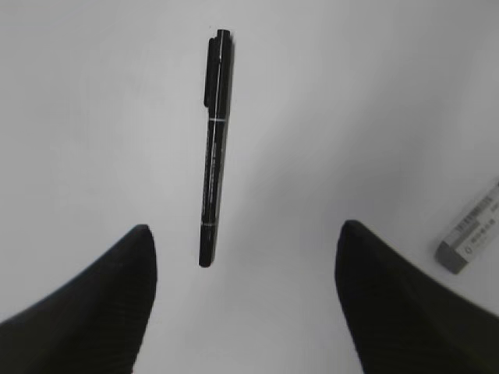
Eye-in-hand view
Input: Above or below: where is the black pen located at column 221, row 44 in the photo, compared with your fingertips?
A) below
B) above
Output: B
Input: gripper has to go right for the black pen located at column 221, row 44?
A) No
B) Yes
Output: A
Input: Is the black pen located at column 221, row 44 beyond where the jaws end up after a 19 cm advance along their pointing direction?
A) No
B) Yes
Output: A
